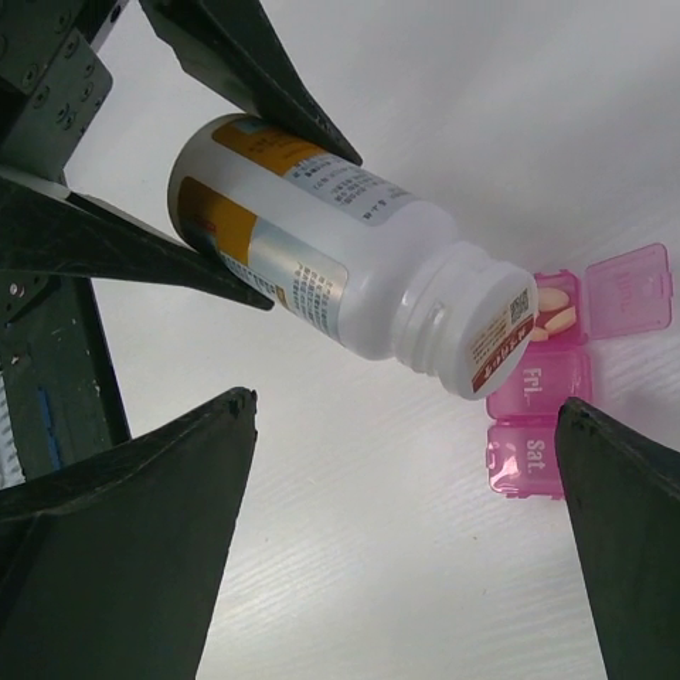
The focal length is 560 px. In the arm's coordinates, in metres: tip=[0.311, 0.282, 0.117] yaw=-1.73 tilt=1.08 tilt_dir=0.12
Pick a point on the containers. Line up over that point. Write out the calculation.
Containers: at (539, 411)
Where the gripper would land: (495, 409)
Offset right in the image ≈ 0.017 m
Offset up in the image ≈ 0.000 m
Image right, in the arm's axes = (cos(yaw), sin(yaw)) = (cos(-1.73), sin(-1.73)) = (-0.159, -0.987)
Image up, in the arm's axes = (-sin(yaw), cos(yaw)) = (0.987, -0.159)
Move = offset right × image right + offset up × image up = 0.017 × (-0.159, -0.987) + 0.000 × (0.987, -0.159) = (-0.003, -0.017) m
New position = tip + move = (0.311, 0.282) + (-0.003, -0.017) = (0.308, 0.265) m
Distance to move = √((-0.003)² + (-0.017)²) = 0.017 m
Lined up to begin with (within 0.02 m)? 0.017 < 0.02, so yes
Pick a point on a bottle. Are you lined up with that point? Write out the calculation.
Bottle: at (339, 268)
Where the gripper would land: (495, 409)
Offset right in the image ≈ -0.011 m
Offset up in the image ≈ 0.036 m
Image right, in the arm's axes = (cos(yaw), sin(yaw)) = (cos(-1.73), sin(-1.73)) = (-0.159, -0.987)
Image up, in the arm's axes = (-sin(yaw), cos(yaw)) = (0.987, -0.159)
Move = offset right × image right + offset up × image up = -0.011 × (-0.159, -0.987) + 0.036 × (0.987, -0.159) = (0.037, 0.005) m
New position = tip + move = (0.311, 0.282) + (0.037, 0.005) = (0.348, 0.287) m
Distance to move = √(0.037² + 0.005²) = 0.037 m
Lined up (within 0.02 m)? 0.037 ≥ 0.02, so no
